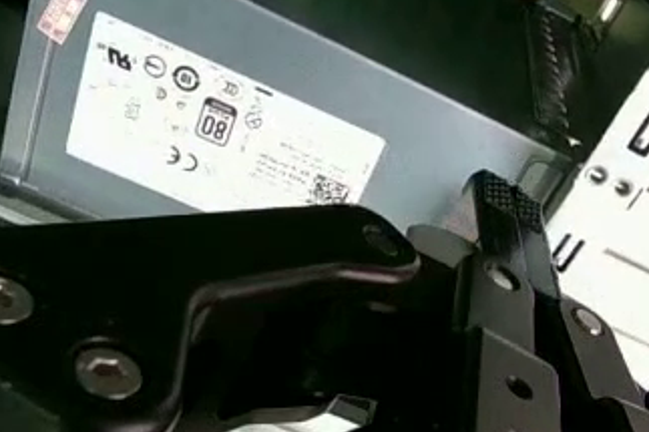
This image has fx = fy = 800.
Taking its longest dimension, the label @ 167,119 measures about 3.0 inches.
The label @ 167,119 sits 8.2 inches from the camera.
